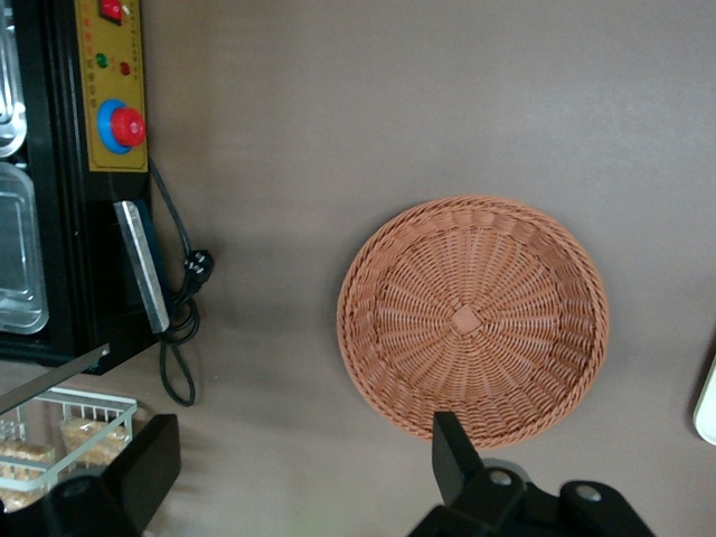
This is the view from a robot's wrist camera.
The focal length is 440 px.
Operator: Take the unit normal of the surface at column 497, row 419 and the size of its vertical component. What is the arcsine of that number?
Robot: Around 39 deg.
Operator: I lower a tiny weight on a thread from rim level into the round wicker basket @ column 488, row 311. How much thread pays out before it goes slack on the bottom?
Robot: Around 4.1 cm.
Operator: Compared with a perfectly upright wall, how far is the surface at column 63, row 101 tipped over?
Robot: Around 37 deg.
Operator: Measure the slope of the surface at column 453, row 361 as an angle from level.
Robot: Around 2 deg.
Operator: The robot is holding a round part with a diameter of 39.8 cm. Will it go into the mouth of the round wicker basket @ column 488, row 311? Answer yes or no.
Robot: No.
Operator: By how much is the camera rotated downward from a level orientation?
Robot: Around 75 deg.
